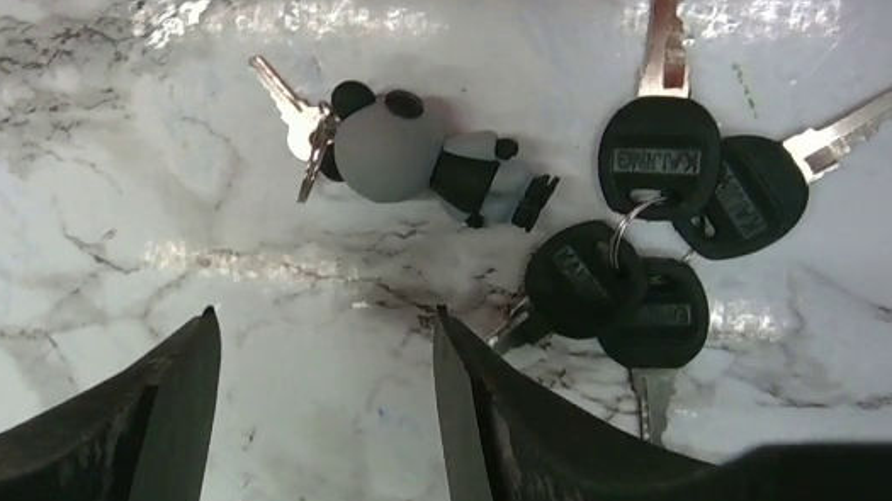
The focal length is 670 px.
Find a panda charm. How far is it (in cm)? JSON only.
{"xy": [391, 151], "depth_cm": 15.5}
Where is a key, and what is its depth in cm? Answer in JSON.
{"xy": [660, 143], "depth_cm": 15.1}
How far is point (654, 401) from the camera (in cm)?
17.1
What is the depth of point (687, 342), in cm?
16.0
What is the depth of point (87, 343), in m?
0.22
